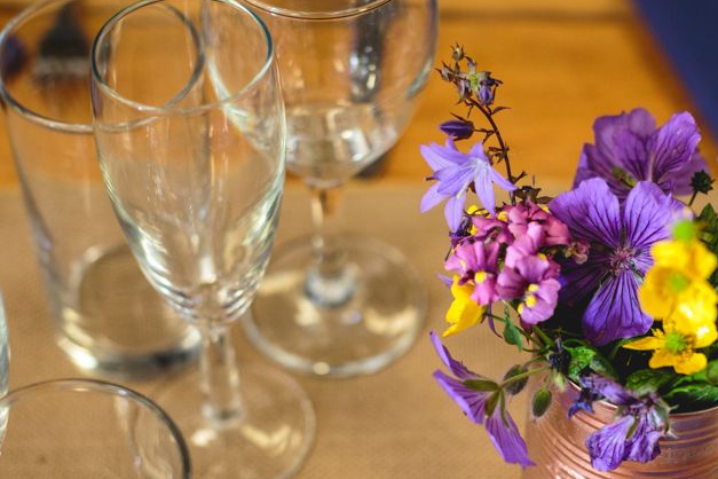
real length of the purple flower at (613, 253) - 4 cm
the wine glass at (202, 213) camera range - 57 cm
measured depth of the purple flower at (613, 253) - 50 cm
